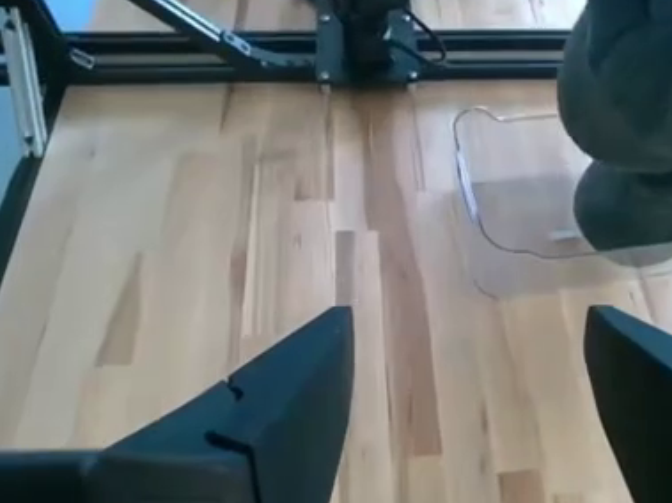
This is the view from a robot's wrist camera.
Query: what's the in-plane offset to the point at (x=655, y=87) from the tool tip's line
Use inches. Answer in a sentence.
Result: Pointing the fingers straight at the point at (x=655, y=87) calls for a shift of 5.4 inches right and 0.5 inches up.
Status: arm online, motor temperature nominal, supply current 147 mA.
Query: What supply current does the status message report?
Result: The reported supply current is 147 mA.
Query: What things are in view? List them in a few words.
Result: Wooden tabletop, gripper jaws, clear container-like item, rounded grey object, black rails
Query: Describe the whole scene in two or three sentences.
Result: The camera looks over a light wooden tabletop made of joined strips, with dark gripper jaws in the foreground. A clear, see-through item with rounded corners lies on the right, beside a rounded dark grey object. Black metal rails run along the far edge of the table.
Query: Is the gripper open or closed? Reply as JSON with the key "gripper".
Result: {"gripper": "open"}
